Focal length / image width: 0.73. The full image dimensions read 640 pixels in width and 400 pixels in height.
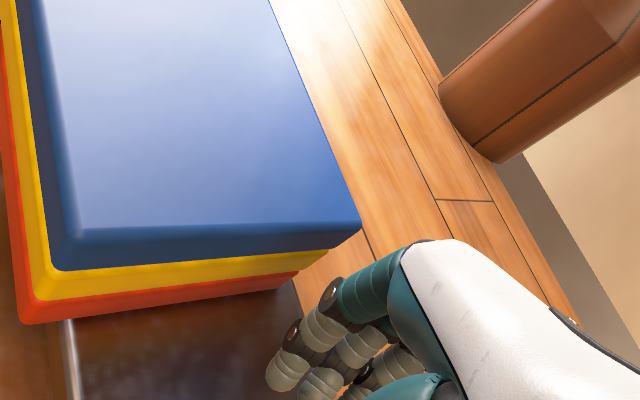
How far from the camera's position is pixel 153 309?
20.4cm

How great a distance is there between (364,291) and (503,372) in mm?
76

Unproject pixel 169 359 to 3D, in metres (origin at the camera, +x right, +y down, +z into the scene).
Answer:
(-0.063, 0.067, 0.197)

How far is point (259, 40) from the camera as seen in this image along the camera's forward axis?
0.756ft

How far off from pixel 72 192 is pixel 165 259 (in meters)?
0.039

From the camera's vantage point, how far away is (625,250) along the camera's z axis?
2.075 feet

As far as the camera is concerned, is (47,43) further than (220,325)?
No

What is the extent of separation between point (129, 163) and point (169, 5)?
0.089 m

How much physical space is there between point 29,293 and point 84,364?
37 millimetres

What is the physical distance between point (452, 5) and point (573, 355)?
1.743m

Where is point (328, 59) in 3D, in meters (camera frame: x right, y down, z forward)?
(0.008, -0.140, 0.471)

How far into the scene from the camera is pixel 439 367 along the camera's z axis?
0.100m

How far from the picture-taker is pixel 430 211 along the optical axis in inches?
17.32

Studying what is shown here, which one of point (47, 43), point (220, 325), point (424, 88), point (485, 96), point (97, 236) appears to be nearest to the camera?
point (97, 236)

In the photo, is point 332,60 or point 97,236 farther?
point 332,60

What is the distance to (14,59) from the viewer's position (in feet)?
0.583

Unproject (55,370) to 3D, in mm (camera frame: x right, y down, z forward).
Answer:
(-102, 65, 181)

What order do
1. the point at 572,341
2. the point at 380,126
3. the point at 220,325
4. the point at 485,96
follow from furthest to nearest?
the point at 485,96 → the point at 380,126 → the point at 220,325 → the point at 572,341

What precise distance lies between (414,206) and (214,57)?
10.59 inches

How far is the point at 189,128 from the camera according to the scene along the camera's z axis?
17.1cm

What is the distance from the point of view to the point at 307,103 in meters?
0.228

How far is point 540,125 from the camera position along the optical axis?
1.800ft

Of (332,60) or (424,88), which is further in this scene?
(424,88)
